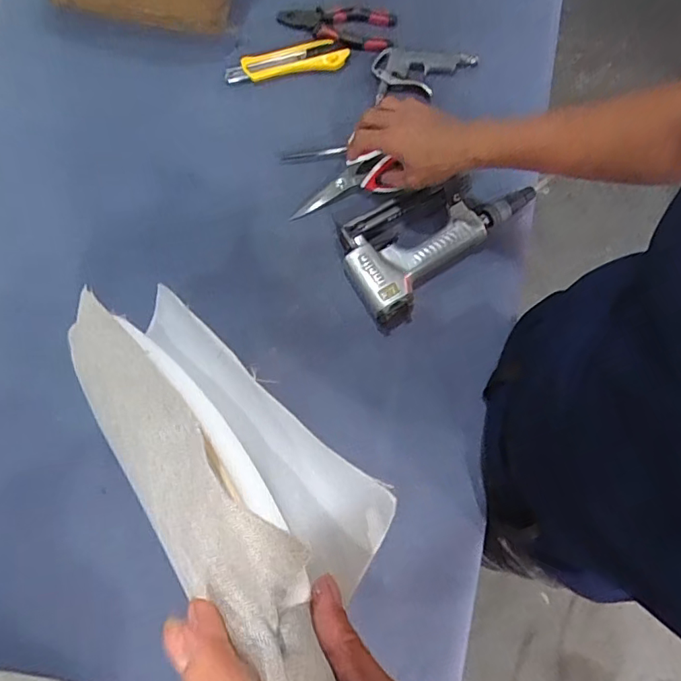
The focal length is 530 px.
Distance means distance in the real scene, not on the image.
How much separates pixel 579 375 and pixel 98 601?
0.548m

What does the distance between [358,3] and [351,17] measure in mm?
23

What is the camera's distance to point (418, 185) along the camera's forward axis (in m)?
0.575

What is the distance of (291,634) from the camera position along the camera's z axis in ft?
0.799

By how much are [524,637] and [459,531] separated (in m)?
0.899

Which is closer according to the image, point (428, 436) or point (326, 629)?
point (326, 629)

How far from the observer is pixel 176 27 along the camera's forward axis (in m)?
0.673

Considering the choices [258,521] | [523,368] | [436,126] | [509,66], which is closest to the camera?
[258,521]

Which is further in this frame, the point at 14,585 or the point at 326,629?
the point at 14,585

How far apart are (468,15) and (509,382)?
1.710 ft

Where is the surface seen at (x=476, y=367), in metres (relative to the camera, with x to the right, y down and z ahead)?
(0.170, 0.034, 0.663)

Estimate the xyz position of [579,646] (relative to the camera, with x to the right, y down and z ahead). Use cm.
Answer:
(57.7, 73.8, 128.9)

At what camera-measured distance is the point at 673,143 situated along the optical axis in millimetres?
429

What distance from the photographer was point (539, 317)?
21.35 inches

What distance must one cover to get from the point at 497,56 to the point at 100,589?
835 mm

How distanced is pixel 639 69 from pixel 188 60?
1426 mm

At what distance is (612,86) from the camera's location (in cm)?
151.8

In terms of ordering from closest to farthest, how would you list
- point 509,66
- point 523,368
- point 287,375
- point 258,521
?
point 258,521 → point 523,368 → point 287,375 → point 509,66

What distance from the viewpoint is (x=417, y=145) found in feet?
1.815

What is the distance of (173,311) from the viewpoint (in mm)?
491

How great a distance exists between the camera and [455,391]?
65.4 centimetres

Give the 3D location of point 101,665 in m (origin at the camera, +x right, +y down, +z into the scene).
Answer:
(-0.252, 0.344, 0.560)

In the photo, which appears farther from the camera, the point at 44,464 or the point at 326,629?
the point at 44,464
